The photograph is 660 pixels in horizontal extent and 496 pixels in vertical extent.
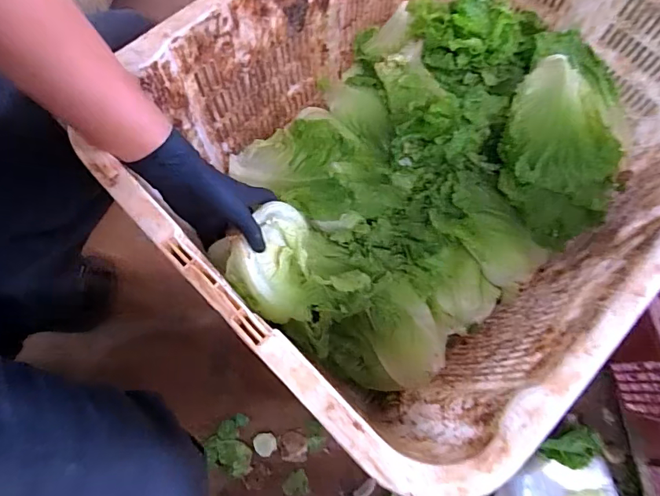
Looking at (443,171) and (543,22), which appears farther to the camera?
(543,22)

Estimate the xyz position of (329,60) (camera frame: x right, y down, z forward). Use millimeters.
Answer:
(-1, -276, 655)

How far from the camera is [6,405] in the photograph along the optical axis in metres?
0.338

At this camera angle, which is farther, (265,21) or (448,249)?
(448,249)

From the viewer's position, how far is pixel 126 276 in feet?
2.357

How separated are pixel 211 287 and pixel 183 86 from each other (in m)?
0.248

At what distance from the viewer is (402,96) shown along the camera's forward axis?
0.593 m

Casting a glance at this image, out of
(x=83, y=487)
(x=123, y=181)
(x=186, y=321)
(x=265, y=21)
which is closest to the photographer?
(x=83, y=487)

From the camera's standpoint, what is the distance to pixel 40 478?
30.6 centimetres

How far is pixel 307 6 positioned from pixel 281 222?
26.3 cm

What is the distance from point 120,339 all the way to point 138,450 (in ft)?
1.255

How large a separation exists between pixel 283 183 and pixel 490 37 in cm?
32.1

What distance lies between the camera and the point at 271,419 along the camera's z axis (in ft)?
2.140

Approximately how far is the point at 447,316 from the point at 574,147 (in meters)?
0.273

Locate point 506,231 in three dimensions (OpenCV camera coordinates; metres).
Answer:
(0.241, -0.023, 0.609)

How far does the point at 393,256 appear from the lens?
62.6 cm

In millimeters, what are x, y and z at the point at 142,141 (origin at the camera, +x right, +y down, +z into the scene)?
(-158, -89, 374)

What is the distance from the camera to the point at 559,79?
57.9 centimetres

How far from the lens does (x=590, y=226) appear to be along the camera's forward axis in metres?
0.545

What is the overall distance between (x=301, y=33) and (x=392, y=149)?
18.9 centimetres

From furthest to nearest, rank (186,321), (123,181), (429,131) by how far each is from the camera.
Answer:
1. (186,321)
2. (429,131)
3. (123,181)

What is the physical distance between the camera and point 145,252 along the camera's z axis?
0.741 meters

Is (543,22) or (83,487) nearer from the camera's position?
(83,487)
